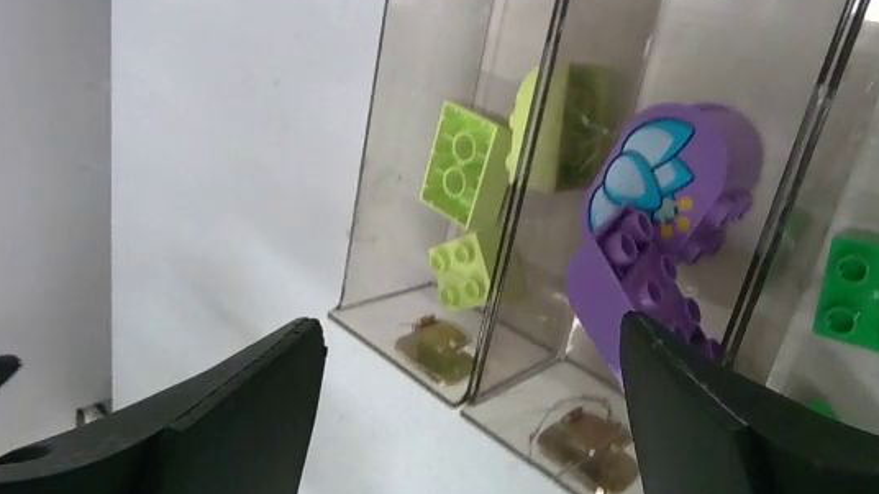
How far to the side of the end effector does the containers near (427, 43) lie?
A. right 2.1 cm B. left 2.1 cm
B.
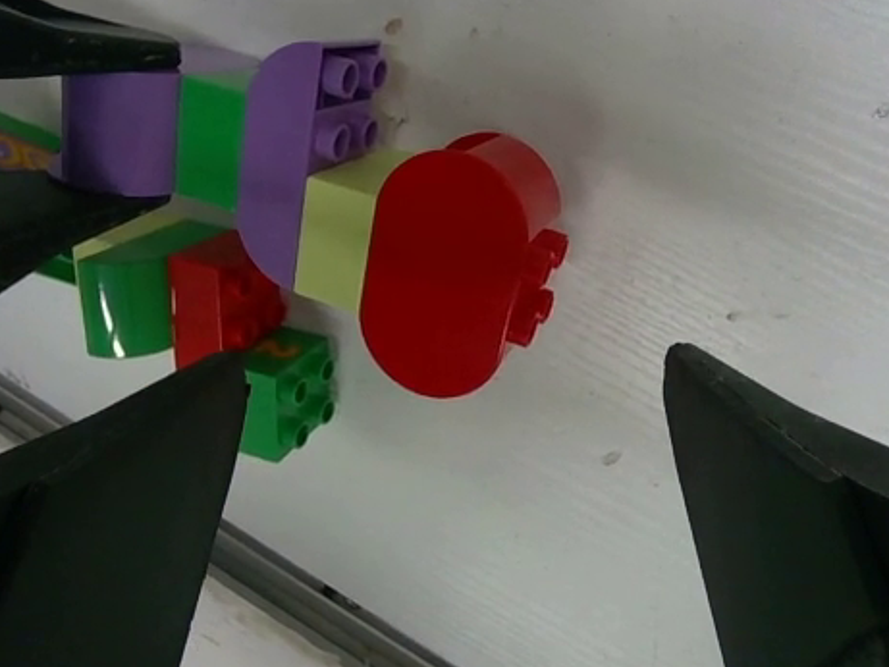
How far to the side of the end effector does the round red lego near (448, 251) lie?
Left 0.2 cm.
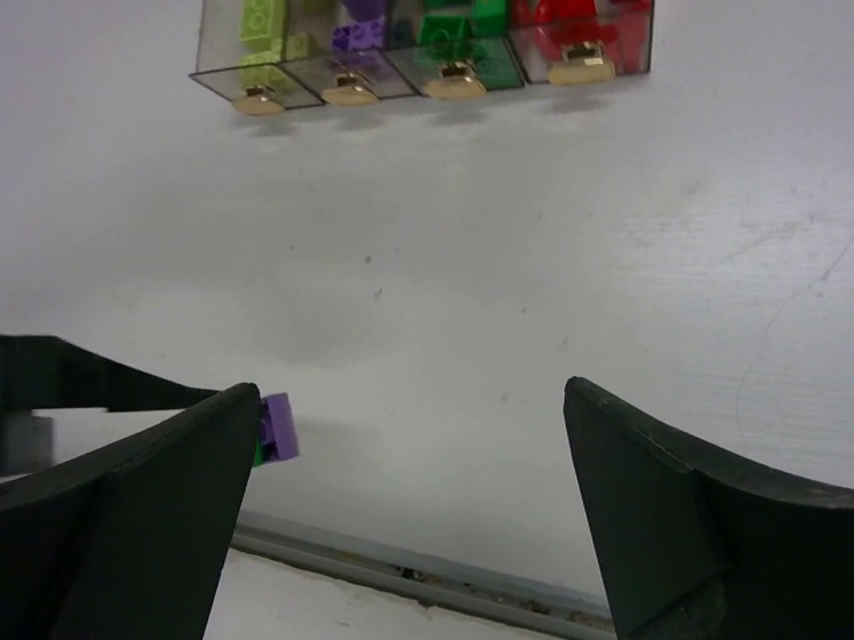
How far to the side of the end effector does the containers near (400, 83) lie?
Left 1.3 cm.
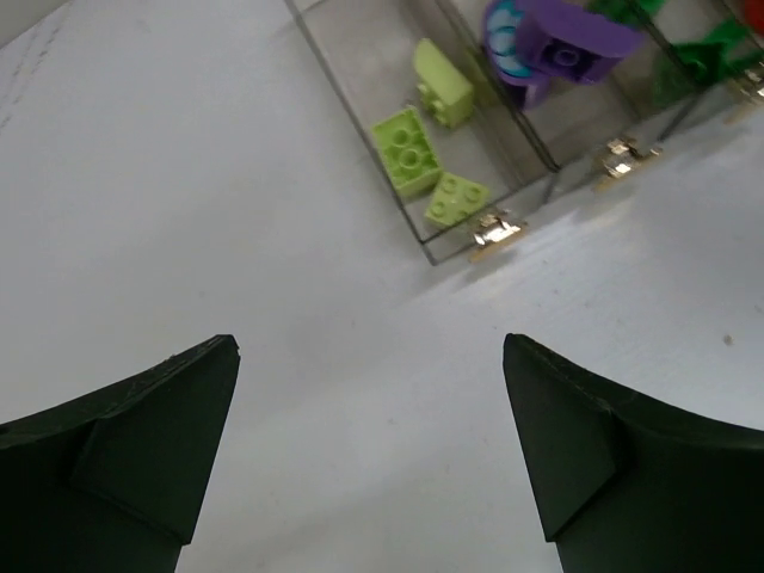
How far to the side of the end effector does the legos near (408, 151) lie?
A. right 2.1 cm B. left 2.1 cm
A.
